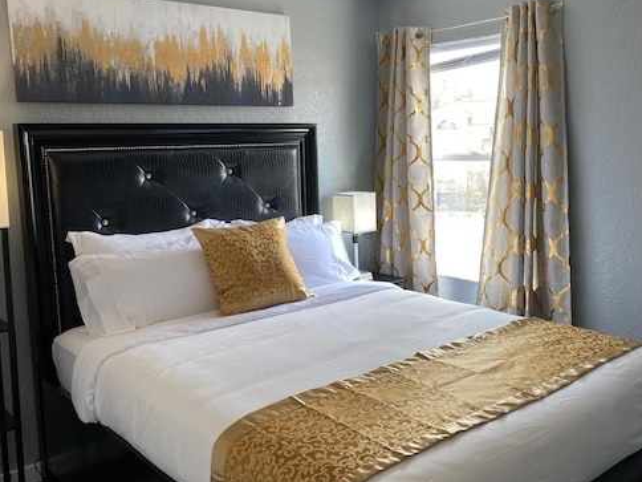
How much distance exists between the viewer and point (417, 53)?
4030 mm

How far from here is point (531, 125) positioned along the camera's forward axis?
3424 mm

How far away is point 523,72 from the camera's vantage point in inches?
135

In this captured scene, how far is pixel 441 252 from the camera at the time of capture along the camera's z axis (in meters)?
4.32

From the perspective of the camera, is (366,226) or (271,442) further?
(366,226)

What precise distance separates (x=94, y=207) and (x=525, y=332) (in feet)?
6.58

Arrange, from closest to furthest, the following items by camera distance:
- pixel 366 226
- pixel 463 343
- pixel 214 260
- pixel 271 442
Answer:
pixel 271 442 < pixel 463 343 < pixel 214 260 < pixel 366 226

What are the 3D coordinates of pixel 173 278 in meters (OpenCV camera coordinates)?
(-0.65, 0.16, 2.97)

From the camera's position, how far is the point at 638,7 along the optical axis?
3.07 m

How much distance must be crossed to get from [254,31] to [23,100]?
1302mm

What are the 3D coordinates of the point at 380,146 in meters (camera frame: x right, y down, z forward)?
(0.39, -0.62, 4.35)

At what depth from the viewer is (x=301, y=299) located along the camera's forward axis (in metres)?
3.15

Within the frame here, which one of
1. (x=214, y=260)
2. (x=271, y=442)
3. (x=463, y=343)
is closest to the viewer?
(x=271, y=442)

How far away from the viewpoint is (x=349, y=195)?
3.95 metres

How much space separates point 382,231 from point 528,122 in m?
1.28

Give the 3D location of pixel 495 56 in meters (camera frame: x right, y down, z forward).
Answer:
(1.00, -1.06, 3.78)

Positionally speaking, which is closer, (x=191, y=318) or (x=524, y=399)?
(x=524, y=399)

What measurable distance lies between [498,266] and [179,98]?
1.93 metres

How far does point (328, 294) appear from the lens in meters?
3.26

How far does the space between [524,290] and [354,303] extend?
1.02 m

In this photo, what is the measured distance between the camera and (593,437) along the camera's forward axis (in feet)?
6.44

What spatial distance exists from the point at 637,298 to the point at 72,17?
300cm
